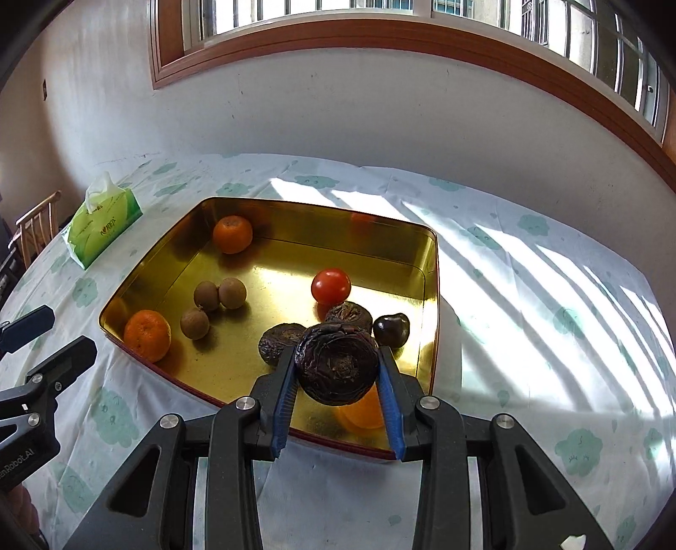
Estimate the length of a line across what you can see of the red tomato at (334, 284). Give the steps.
Physical size ≈ 3.1 cm
Edges: (312, 295), (349, 278)
Apparent size = √((349 - 312)² + (295 - 278)²) = 41 px
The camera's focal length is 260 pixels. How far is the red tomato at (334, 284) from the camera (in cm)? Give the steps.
Depth = focal length · physical size / apparent size = 260 · 3.1 / 41 = 19.7 cm
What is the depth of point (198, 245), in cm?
25.3
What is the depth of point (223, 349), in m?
0.18
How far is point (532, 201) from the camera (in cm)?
42.1
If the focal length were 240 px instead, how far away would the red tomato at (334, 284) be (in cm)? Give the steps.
Depth = focal length · physical size / apparent size = 240 · 3.1 / 41 = 18.1 cm
